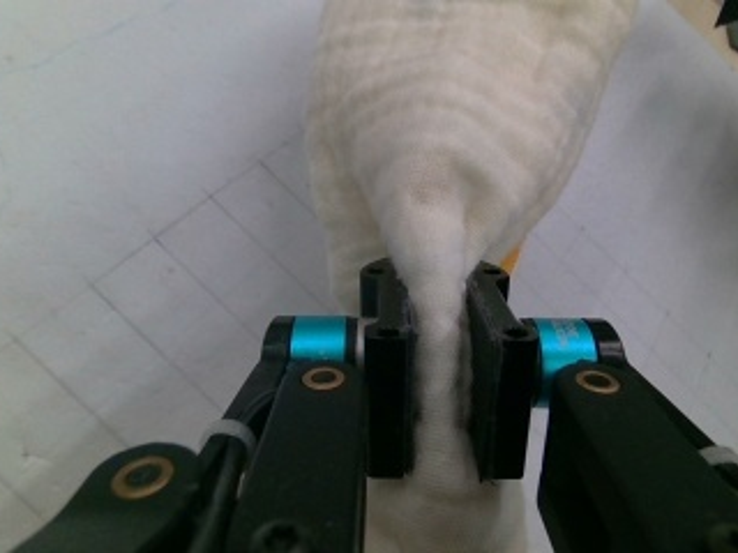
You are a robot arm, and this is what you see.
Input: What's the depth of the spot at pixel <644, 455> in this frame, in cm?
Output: About 5 cm
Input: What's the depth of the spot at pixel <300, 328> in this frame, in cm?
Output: About 8 cm
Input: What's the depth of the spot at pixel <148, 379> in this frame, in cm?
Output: About 12 cm
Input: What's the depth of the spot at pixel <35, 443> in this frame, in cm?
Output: About 11 cm
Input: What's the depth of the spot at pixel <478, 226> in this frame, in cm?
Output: About 9 cm
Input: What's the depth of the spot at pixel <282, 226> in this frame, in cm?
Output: About 15 cm
